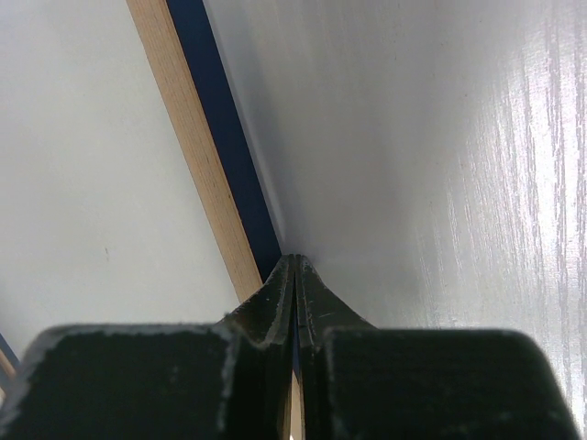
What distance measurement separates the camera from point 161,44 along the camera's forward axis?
11.9 cm

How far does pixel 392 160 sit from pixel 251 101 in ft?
0.18

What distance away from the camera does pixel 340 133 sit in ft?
0.40

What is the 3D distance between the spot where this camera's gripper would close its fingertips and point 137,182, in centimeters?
8.2

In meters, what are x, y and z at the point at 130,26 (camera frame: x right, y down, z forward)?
(-0.064, -0.071, 0.140)

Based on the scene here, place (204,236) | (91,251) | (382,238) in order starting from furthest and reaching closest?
(91,251), (204,236), (382,238)

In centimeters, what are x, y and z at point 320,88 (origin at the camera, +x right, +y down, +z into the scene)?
(0.9, -4.0, 12.0)

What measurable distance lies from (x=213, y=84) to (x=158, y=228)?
0.280 ft

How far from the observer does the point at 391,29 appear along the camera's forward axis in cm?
10.6

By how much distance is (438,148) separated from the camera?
0.371 ft

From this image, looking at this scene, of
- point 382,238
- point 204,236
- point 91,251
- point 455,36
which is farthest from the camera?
point 91,251

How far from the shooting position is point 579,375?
12.2 centimetres

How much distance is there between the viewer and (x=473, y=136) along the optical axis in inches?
4.25

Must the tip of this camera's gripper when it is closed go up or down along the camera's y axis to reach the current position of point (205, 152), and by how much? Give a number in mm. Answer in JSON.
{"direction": "up", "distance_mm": 37}

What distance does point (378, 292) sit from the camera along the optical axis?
5.57 inches

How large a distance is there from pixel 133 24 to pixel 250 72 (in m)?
0.05

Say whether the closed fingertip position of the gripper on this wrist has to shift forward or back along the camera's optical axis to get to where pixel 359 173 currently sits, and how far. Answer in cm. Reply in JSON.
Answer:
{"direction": "back", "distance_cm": 2.4}

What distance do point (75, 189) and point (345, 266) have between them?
0.493ft

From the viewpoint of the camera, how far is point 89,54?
0.15m

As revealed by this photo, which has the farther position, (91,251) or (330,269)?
(91,251)

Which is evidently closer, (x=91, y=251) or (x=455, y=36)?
(x=455, y=36)

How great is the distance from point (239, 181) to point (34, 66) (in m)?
0.12

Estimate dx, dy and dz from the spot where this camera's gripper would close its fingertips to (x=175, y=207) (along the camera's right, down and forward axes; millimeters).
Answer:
(-54, -18, 18)

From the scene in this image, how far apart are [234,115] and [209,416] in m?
0.11

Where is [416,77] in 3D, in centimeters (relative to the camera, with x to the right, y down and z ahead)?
(3.7, -3.9, 10.8)

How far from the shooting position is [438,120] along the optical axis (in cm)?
11.0

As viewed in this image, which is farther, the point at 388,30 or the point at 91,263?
the point at 91,263
